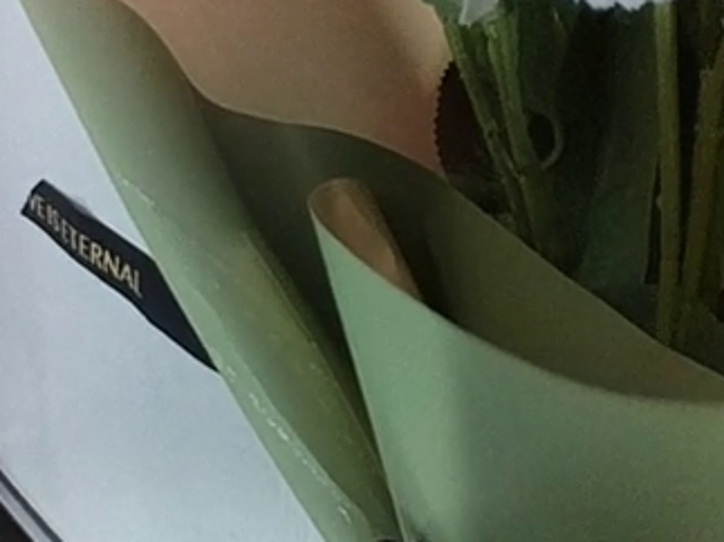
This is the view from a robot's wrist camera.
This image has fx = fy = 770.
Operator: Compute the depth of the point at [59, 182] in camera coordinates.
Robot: Around 310 mm
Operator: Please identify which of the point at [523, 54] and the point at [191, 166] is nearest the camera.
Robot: The point at [523, 54]
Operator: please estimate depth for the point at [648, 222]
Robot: Around 113 mm
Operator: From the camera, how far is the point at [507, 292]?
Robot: Around 117 mm
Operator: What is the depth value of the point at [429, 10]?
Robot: Around 160 mm
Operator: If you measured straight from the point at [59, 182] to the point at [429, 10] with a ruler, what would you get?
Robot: Around 208 mm
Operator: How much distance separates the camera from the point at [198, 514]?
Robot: Around 304 mm
